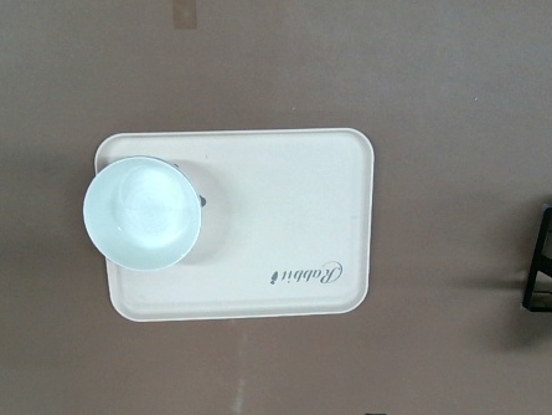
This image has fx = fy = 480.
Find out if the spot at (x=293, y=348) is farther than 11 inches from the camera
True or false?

True

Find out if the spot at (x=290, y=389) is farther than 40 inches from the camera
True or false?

False

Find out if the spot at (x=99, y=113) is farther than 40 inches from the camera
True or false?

False

